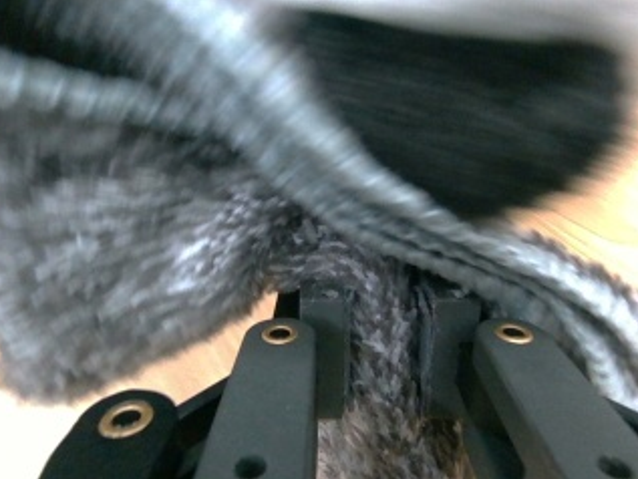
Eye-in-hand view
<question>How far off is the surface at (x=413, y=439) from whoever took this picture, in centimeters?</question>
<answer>About 8.3 centimeters.</answer>
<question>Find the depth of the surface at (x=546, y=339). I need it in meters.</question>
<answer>Depth: 0.070 meters.</answer>
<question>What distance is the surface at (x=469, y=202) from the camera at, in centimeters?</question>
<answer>Depth: 8.7 centimeters.</answer>
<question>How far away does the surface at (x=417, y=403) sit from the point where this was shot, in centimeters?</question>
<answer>The surface at (x=417, y=403) sits about 8.2 centimeters away.</answer>
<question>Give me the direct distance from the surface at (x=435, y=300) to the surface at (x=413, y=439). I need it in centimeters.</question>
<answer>Best guess: 2.8 centimeters.</answer>
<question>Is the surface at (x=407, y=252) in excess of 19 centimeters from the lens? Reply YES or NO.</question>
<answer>NO</answer>
